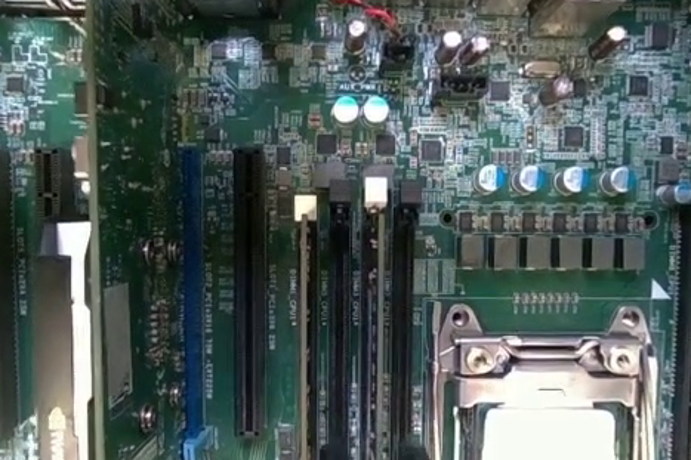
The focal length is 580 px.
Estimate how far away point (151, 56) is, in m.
0.147
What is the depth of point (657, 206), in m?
0.188
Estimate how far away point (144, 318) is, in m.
0.143
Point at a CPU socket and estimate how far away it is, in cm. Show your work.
Location: (546, 411)
Edge pixels: (431, 421), (656, 423)
Size in the image = sqrt((656 - 431)^2 + (423 - 421)^2) = 225 px
Real size ≈ 7.3 cm
Depth = focal length * real size / size in the image = 580 * 7.3 / 225 = 18.8 cm
